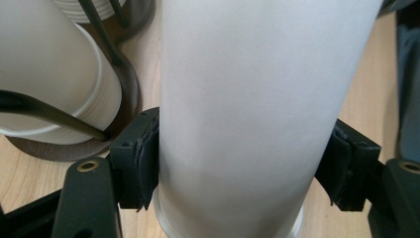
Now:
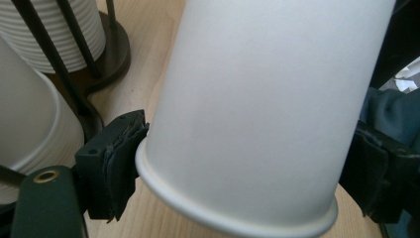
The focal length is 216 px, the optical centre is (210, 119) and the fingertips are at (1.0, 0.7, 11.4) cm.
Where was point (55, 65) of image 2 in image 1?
[94, 21]
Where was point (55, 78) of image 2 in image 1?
[91, 29]
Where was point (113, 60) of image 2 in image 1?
[138, 7]
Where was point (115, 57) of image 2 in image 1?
[140, 3]
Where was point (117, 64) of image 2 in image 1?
[143, 11]
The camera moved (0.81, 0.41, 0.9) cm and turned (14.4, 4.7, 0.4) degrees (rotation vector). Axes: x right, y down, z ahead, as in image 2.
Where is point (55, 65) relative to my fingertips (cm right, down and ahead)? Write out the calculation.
Match in image 1: (94, 21)
Lens distortion: small
With the camera's turn undone = (94, 21) rotated by (-14.4, -4.7, -0.4) degrees = (80, 79)
Parallax in x = 80 − 55 = 25 px
Pixels from centre = 80 − 210 = -130 px
Depth = (focal length × move right − pixels from centre × move ahead) ÷ parallax = (216 × 0.81 − (-130) × 0.9) ÷ 25 = (174.96 − (-117)) ÷ 25 = 291.96 ÷ 25 = 11.7 cm
Right of the camera = (x − centre x) × depth ÷ focal length = (55 − 210) × 11.7 ÷ 216 = -8.4 cm
Down from the camera = (y − centre y) × depth ÷ focal length = (65 − 119) × 11.7 ÷ 216 = -2.9 cm
From the fingertips = (right, down, depth) − fingertips = (-8.4, -2.9, 11.7) − (1.0, 0.7, 11.4) = (-9.4, -3.6, 0.3) cm
If I closed now, would that point be between the fingertips? no
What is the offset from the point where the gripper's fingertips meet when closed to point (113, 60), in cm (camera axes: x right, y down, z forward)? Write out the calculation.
Match in image 1: (138, 7)
Lens distortion: small
With the camera's turn undone = (138, 7) rotated by (-14.4, -4.7, -0.4) degrees = (125, 67)
Parallax in x = 125 − 113 = 12 px
Pixels from centre = 125 − 210 = -85 px
Depth = (focal length × move right − pixels from centre × move ahead) ÷ parallax = (216 × 0.81 − (-85) × 0.9) ÷ 12 = (174.96 − (-76.5)) ÷ 12 = 251.46 ÷ 12 = 21.0 cm
Right of the camera = (x − centre x) × depth ÷ focal length = (113 − 210) × 21.0 ÷ 216 = -9.4 cm
Down from the camera = (y − centre y) × depth ÷ focal length = (60 − 119) × 21.0 ÷ 216 = -5.7 cm
From the fingertips = (right, down, depth) − fingertips = (-9.4, -5.7, 21.0) − (1.0, 0.7, 11.4) = (-10.4, -6.4, 9.6) cm
If I closed now, would that point be between the fingertips? no
